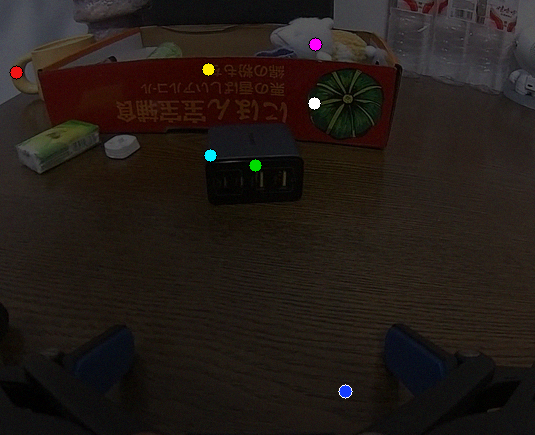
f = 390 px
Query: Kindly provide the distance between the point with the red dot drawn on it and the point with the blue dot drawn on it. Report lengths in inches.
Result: 22.6 inches
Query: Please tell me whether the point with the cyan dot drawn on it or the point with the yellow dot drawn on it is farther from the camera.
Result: the point with the yellow dot drawn on it
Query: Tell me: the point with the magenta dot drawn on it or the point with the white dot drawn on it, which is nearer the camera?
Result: the point with the white dot drawn on it
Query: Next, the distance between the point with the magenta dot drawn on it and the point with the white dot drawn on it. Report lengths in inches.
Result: 3.8 inches
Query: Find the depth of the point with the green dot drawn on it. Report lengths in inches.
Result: 8.9 inches
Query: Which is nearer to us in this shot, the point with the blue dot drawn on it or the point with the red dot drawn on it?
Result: the point with the blue dot drawn on it
